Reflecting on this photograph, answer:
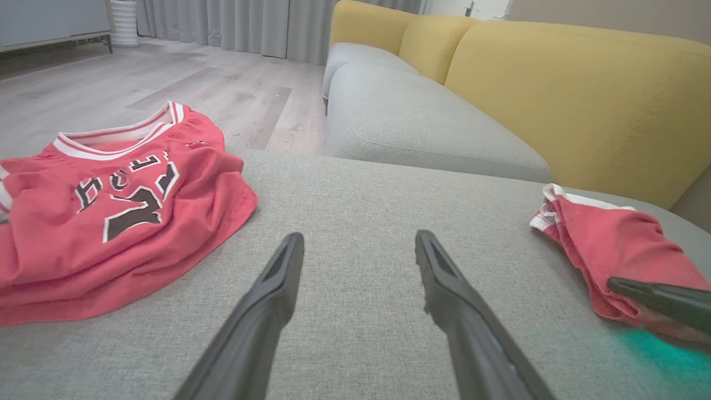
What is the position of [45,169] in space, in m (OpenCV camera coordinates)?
(-0.299, -0.030, 0.265)

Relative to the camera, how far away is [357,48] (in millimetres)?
2237

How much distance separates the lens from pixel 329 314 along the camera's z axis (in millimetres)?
201

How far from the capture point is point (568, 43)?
0.830 m

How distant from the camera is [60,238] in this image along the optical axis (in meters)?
0.173

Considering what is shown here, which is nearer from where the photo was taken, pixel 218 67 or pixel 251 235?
pixel 251 235

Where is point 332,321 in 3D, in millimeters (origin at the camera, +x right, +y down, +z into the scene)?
(-16, 86, 197)

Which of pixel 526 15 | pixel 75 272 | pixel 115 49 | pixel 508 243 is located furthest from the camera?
pixel 115 49

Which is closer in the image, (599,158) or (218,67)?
(599,158)

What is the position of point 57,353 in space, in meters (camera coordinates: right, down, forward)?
(-0.174, 0.089, 0.153)

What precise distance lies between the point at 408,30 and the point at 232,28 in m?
2.076

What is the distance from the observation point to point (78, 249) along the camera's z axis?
0.175m

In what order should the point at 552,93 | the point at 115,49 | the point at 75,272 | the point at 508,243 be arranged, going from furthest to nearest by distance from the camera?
the point at 115,49 > the point at 552,93 > the point at 508,243 > the point at 75,272

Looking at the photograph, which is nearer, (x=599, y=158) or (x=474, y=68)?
(x=599, y=158)

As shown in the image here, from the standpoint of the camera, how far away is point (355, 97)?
909 millimetres

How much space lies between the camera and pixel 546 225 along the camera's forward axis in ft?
1.015

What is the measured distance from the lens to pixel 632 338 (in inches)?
8.86

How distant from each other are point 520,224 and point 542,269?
77 millimetres

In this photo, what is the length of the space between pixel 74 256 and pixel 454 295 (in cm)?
22.3

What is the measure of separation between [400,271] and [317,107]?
190.3 centimetres

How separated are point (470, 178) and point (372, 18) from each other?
8.546ft

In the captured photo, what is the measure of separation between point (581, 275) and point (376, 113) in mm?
596

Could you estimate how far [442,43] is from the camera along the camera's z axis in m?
1.685
